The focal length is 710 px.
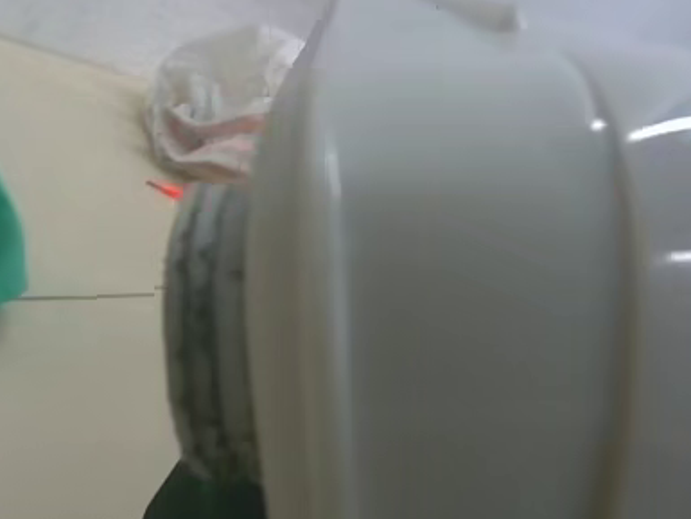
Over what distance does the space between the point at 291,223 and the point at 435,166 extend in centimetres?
1.2

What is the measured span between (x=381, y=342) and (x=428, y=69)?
26mm

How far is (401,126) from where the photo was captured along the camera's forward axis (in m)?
0.056

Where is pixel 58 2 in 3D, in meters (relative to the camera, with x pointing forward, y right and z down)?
(0.651, -0.263, -0.235)

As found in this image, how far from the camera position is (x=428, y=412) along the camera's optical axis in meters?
0.051

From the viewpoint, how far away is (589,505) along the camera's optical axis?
5.2 centimetres

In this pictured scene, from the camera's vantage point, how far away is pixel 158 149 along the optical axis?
1.775 ft

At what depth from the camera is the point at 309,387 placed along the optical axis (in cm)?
5.1

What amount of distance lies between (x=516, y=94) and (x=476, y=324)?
21 mm

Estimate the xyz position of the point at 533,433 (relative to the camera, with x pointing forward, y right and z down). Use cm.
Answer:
(5.1, 1.4, 1.3)

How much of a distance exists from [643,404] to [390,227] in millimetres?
23

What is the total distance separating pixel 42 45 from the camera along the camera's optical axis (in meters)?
0.654

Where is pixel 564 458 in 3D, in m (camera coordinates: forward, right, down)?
(0.052, 0.016, 0.015)

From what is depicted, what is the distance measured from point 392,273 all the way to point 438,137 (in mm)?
12

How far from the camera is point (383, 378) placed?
0.167 ft

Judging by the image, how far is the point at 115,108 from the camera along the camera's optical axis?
577 mm

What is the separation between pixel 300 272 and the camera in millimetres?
51

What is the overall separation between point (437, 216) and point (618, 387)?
1.8 cm
